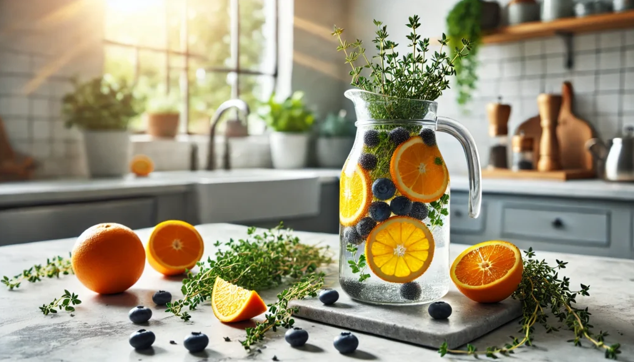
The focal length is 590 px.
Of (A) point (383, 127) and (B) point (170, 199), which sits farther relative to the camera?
(B) point (170, 199)

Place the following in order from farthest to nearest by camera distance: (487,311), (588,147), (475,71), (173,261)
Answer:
(475,71), (588,147), (173,261), (487,311)

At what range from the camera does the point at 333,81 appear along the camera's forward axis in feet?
13.9

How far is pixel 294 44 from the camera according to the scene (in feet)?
13.0

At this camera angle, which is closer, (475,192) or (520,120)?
(475,192)

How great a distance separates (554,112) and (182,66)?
2.08 metres

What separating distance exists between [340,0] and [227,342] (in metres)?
3.89

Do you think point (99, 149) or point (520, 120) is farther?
point (520, 120)

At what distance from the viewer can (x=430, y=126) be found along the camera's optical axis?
76 centimetres

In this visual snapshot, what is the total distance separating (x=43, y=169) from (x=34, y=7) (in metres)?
0.73

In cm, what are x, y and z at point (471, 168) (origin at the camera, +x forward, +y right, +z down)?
(79, 21, -2)

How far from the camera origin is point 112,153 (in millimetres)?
2736

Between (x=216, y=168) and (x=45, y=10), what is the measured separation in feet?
4.19

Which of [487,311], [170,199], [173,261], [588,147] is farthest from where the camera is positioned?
[588,147]

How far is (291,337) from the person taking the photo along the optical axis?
0.61 m

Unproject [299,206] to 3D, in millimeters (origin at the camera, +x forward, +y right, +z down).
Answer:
(3020, -89, 129)

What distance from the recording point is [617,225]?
2401 millimetres

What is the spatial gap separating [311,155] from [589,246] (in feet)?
6.74

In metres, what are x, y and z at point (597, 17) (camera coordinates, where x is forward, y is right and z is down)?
(2.85, 1.34, -0.79)

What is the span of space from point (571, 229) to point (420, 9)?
1.86 m

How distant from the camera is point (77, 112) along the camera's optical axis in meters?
2.68

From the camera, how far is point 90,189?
7.02 ft

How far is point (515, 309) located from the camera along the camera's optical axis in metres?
0.73
